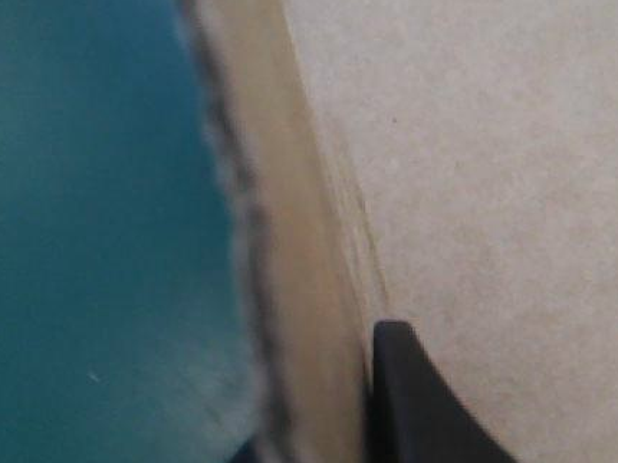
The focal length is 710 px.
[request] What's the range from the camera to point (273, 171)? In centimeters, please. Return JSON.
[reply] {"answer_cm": 22.0}
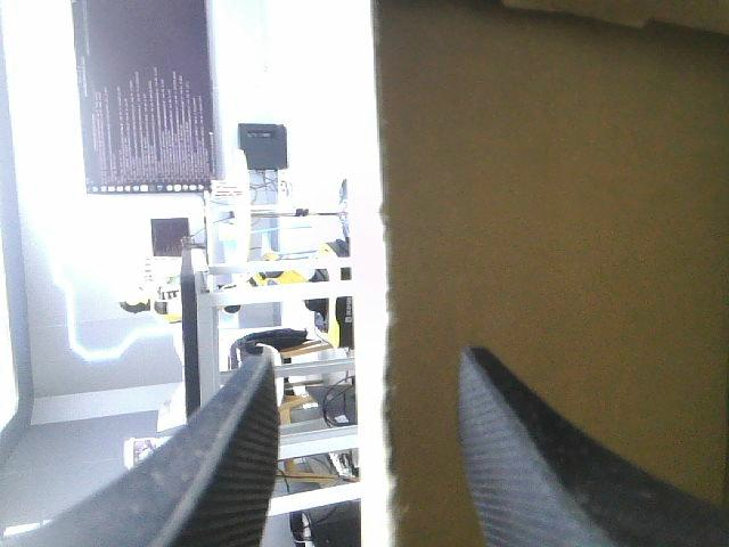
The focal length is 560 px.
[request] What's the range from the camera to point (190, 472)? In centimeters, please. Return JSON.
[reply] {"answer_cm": 7.4}
